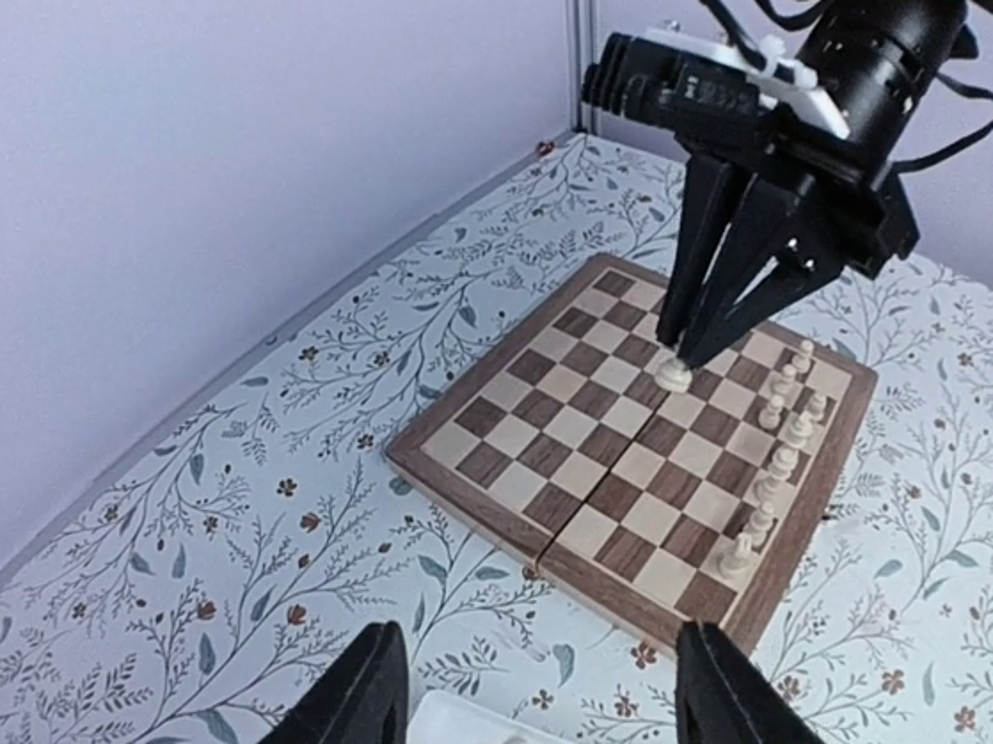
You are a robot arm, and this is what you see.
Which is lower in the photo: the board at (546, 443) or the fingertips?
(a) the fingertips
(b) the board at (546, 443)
(a)
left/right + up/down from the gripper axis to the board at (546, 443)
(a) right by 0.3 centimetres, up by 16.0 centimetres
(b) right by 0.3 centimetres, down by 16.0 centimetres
(b)
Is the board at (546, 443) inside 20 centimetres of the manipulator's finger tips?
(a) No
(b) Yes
(a)
